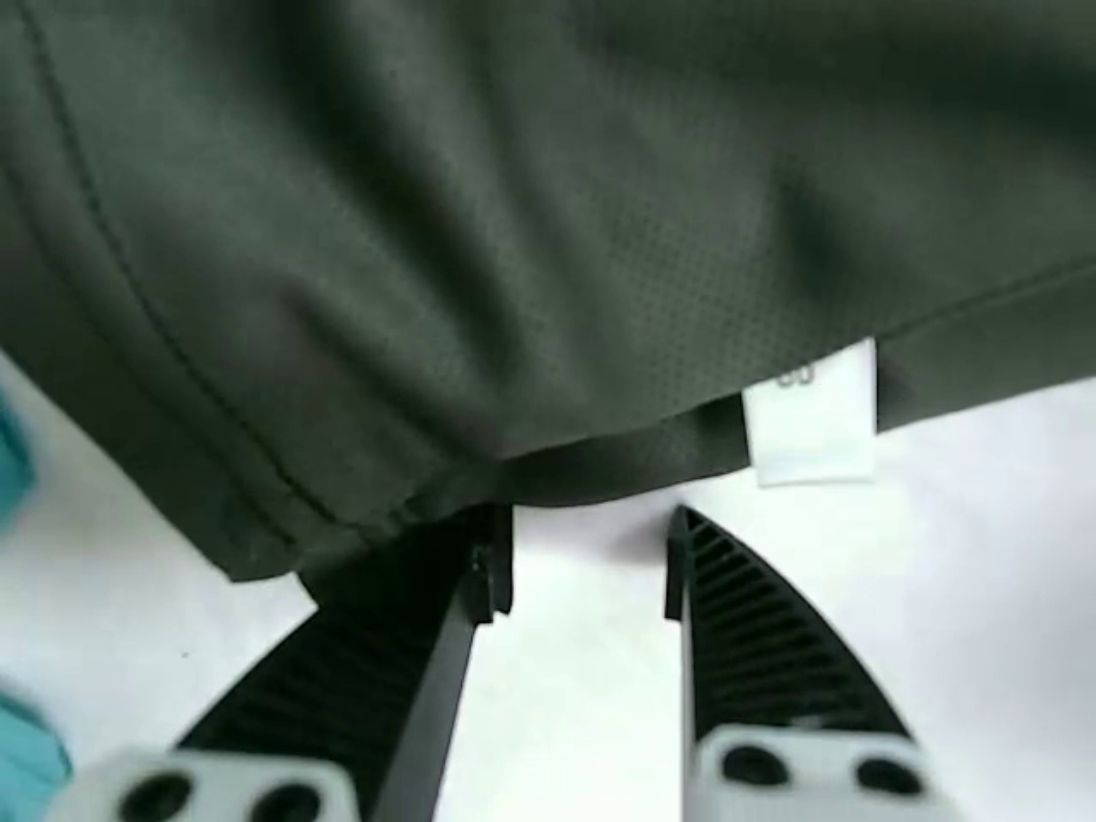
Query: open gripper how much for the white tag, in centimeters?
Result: Around 1.8 cm across.
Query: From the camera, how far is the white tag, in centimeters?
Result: I'd say 10.7 cm.
